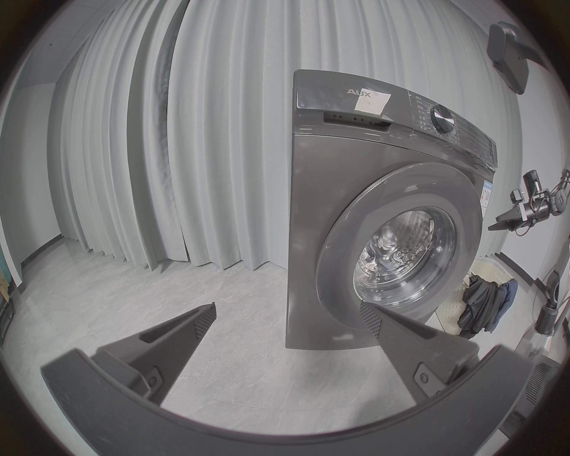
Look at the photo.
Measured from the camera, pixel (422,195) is 8.9 inches away.
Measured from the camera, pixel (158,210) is 31.6 inches away.
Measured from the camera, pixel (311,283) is 13.8 inches away.
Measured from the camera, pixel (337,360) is 18.5 inches away.
